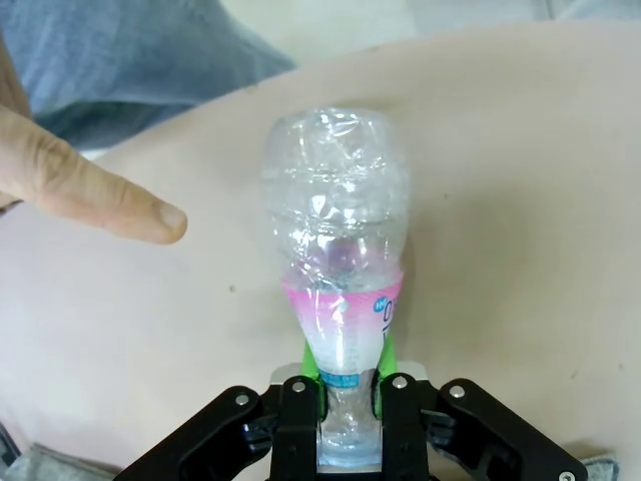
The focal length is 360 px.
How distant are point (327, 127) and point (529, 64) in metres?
0.100

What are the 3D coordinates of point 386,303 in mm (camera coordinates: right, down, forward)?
(20, 16, 109)

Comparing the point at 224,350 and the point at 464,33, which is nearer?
the point at 464,33

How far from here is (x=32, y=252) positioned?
0.738ft

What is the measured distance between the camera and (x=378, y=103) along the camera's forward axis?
0.483 feet

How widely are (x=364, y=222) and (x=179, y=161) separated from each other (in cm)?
11.5

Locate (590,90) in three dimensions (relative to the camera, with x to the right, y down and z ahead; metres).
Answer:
(0.122, -0.072, 0.121)

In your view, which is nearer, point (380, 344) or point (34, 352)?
point (380, 344)

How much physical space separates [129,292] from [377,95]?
178 millimetres

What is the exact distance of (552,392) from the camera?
0.517ft

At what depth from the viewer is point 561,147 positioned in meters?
0.132

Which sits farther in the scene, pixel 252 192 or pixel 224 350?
pixel 224 350

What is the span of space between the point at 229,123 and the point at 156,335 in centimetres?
13.3

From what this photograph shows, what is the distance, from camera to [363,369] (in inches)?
4.49

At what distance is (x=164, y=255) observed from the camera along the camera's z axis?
19.1cm

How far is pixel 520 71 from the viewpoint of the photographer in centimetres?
12.8

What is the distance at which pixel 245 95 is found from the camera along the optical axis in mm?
160
